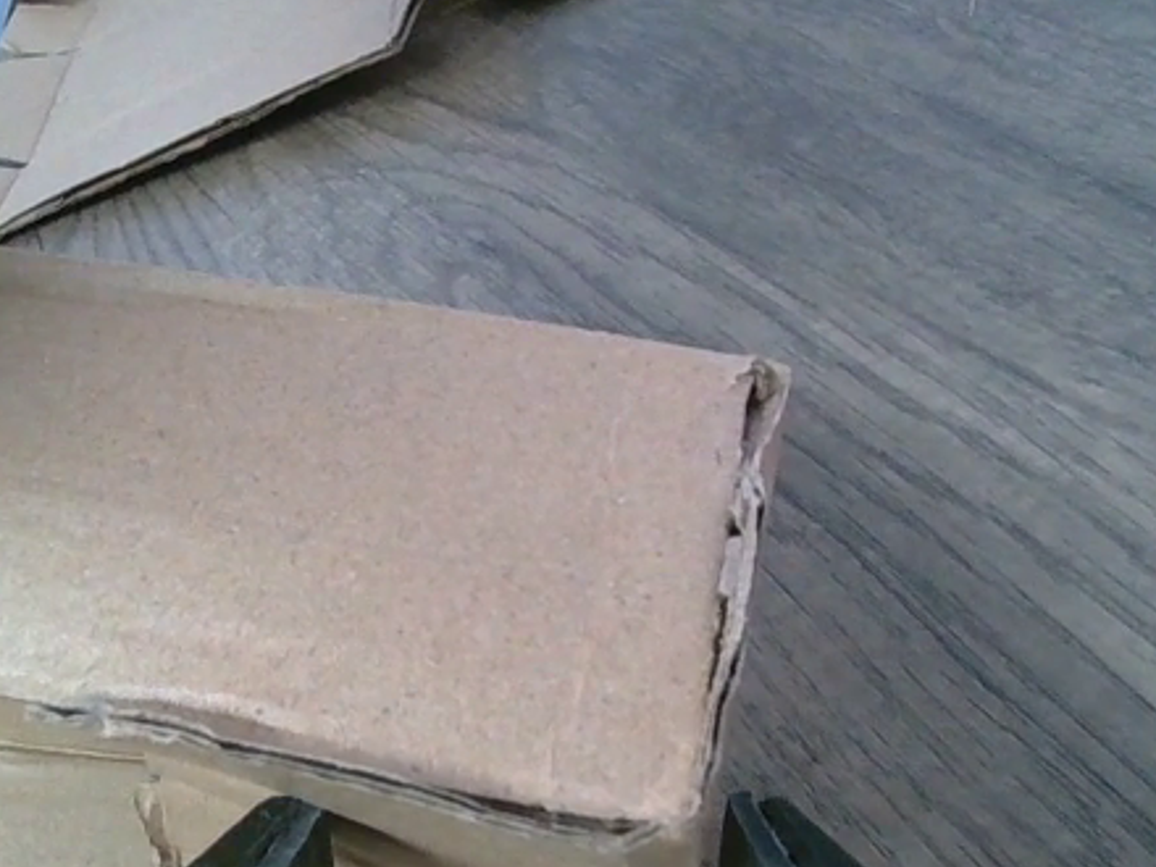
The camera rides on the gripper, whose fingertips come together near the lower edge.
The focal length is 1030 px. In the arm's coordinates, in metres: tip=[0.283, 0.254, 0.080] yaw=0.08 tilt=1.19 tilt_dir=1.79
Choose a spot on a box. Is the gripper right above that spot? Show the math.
Box: pixel (303, 542)
Going straight down, the gripper lands at: (524, 858)
Offset right in the picture ≈ -0.011 m
Offset up in the picture ≈ 0.018 m
Picture right, in the arm's axes = (cos(yaw), sin(yaw)) = (cos(0.08), sin(0.08)) = (0.997, 0.080)
Picture up, in the arm's axes = (-sin(yaw), cos(yaw)) = (-0.080, 0.997)
Move = offset right × picture right + offset up × picture up = -0.011 × (0.997, 0.080) + 0.018 × (-0.080, 0.997) = (-0.012, 0.017) m
New position = tip + move = (0.283, 0.254) + (-0.012, 0.017) = (0.271, 0.271) m
Length of the move = √((-0.012)² + 0.017²) = 0.021 m
Lined up (within 0.02 m)? 0.021 ≥ 0.02, so no
